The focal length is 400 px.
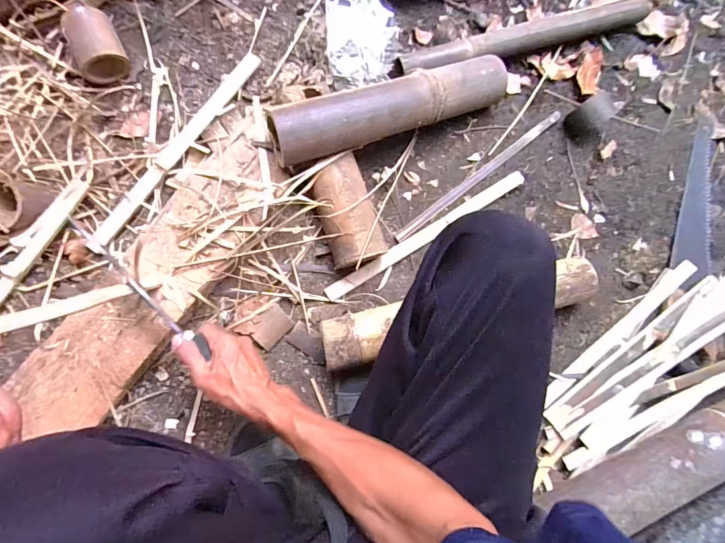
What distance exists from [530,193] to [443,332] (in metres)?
0.464

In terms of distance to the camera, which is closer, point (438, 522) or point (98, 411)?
point (438, 522)

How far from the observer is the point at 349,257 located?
0.589 m

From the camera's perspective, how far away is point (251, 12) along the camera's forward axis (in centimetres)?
67.3

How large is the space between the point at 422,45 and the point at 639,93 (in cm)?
43.4

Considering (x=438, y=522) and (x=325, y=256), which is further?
(x=325, y=256)

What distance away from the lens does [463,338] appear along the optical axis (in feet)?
1.173

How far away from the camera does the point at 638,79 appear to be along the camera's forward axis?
2.534ft

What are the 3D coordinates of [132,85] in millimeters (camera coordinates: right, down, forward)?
(-367, -297, 640)

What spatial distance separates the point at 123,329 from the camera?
0.551 meters

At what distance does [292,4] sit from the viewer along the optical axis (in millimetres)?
677

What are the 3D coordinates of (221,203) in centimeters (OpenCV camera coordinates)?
(-20.1, -9.8, 57.3)

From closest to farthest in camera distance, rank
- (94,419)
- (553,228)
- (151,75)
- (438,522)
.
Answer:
1. (438,522)
2. (94,419)
3. (151,75)
4. (553,228)

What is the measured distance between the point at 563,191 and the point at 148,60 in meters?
0.739

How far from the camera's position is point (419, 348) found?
39.0cm

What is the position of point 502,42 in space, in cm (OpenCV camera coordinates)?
(23.4, -38.4, 67.1)

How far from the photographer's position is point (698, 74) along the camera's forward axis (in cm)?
78.5

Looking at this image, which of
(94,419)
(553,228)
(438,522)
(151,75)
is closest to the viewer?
(438,522)

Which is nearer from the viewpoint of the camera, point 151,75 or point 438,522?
point 438,522

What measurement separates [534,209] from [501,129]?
155 mm

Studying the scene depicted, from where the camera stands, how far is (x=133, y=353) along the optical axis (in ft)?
1.798

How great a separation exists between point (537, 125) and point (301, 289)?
1.677 feet

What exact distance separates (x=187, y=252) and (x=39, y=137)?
299 mm
